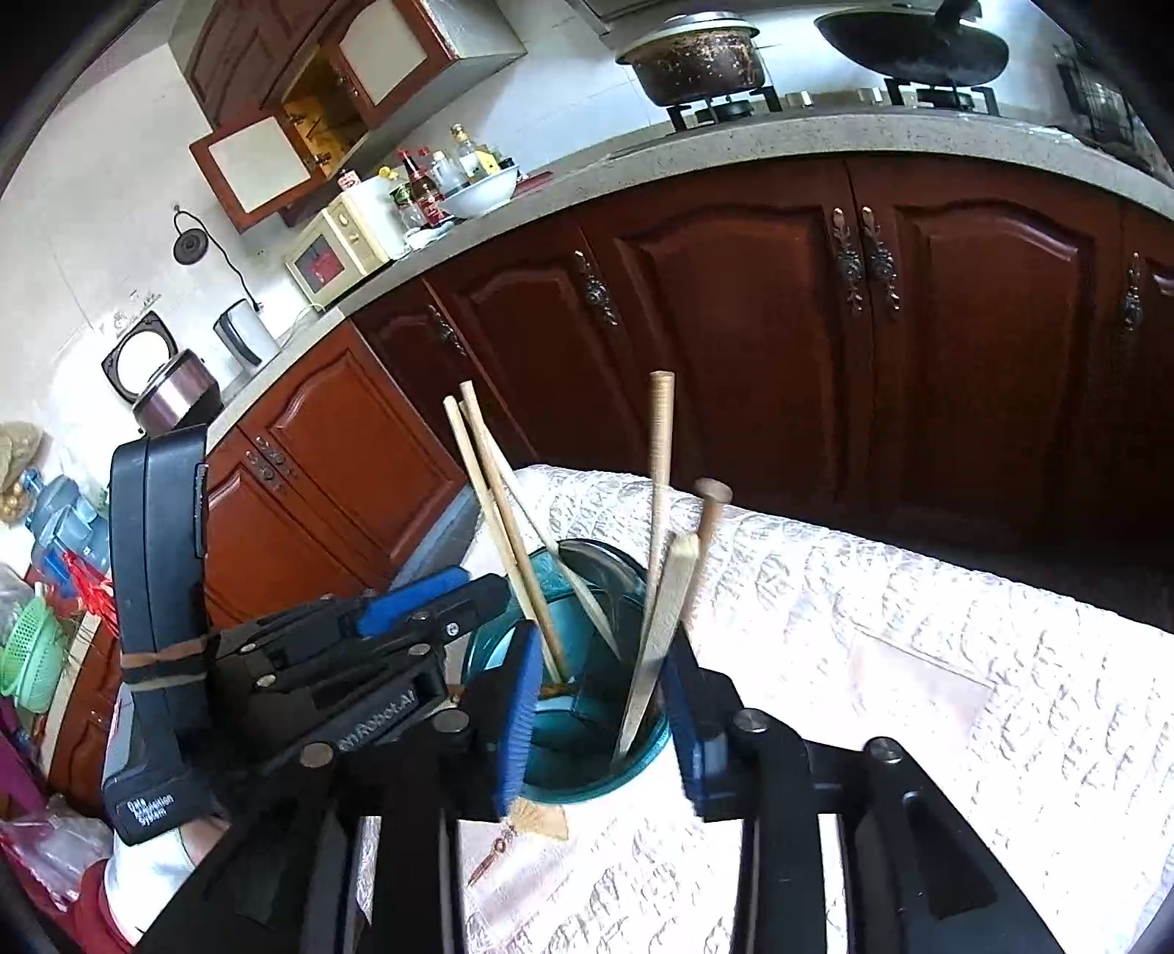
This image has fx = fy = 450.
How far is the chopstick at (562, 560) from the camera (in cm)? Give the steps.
Real span ≈ 12.9 cm
Edges: (487, 441), (620, 652)
Span in pixels = √((620 - 487)² + (652 - 441)²) = 249 px
Distance from the camera = focal length × real span / span in pixels = 450 × 12.9 / 249 = 23.3 cm
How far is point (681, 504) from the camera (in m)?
0.332
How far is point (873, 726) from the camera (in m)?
0.214
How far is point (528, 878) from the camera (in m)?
0.235
